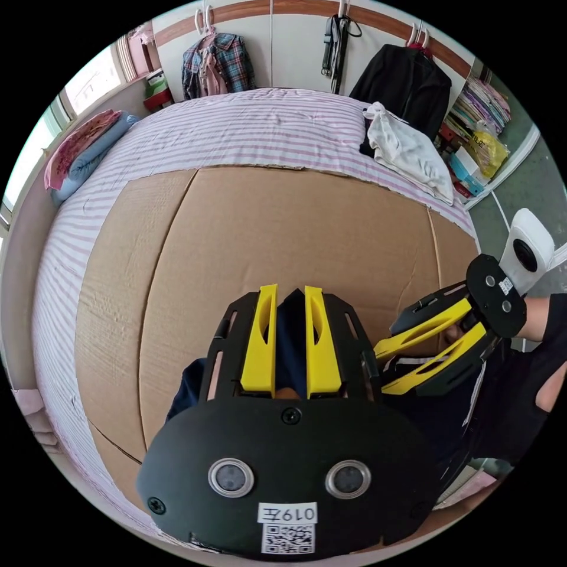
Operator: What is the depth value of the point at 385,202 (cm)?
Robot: 28.2
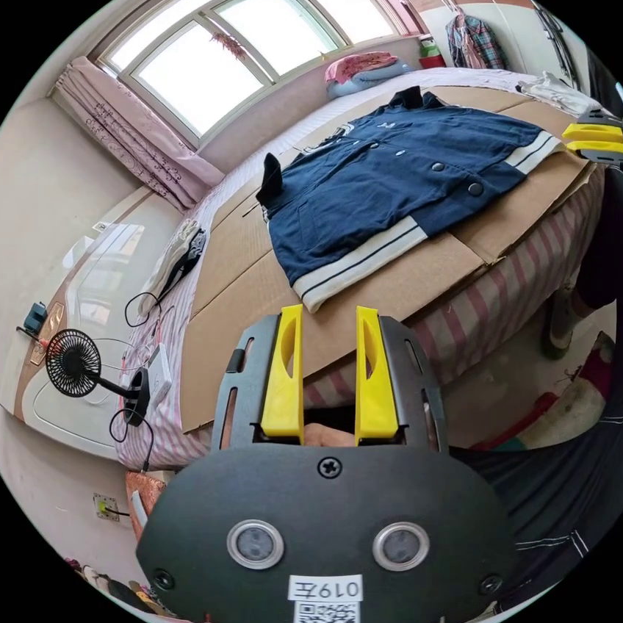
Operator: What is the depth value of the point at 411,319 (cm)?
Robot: 18.3
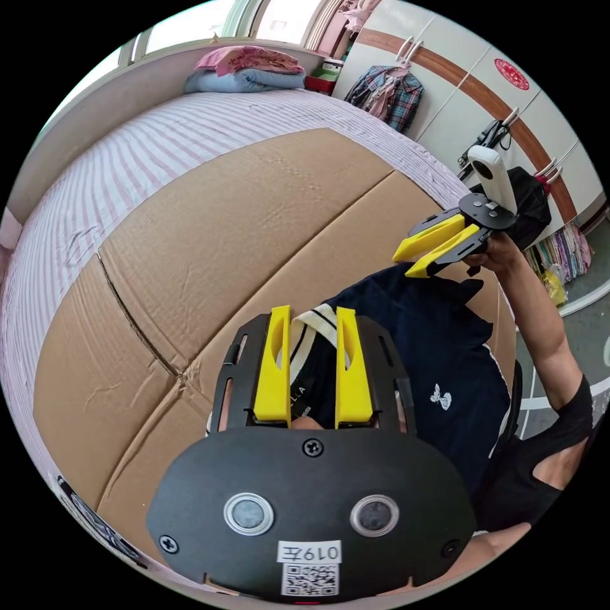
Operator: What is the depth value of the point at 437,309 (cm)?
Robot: 27.4
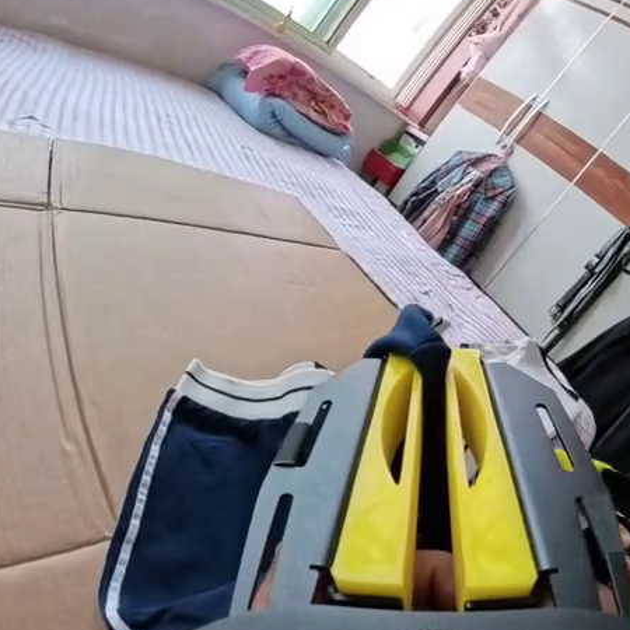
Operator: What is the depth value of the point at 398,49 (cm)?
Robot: 278.3
